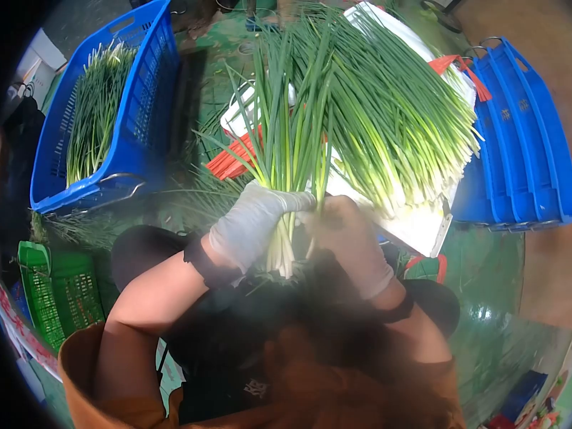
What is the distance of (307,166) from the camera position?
271mm

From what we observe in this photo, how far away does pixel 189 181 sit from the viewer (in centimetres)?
70.7

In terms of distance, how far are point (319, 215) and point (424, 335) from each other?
214mm

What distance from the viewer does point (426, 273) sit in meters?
0.70

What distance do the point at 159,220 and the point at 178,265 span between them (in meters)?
0.58

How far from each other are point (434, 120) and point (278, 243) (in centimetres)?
38.9

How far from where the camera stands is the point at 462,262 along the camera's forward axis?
727 millimetres

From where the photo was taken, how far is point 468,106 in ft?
1.30

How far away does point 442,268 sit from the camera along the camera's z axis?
686 mm

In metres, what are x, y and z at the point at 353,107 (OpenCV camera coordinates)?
(0.107, -0.181, 0.324)

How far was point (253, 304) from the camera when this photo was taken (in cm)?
35.3

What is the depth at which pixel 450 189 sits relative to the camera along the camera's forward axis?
1.064ft

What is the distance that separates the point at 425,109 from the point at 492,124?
1.085 ft

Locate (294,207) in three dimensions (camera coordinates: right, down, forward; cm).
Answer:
(1.0, -0.7, 24.8)

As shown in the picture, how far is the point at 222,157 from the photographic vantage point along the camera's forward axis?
0.32 metres

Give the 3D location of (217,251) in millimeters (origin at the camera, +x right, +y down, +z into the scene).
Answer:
(-72, 38, 221)
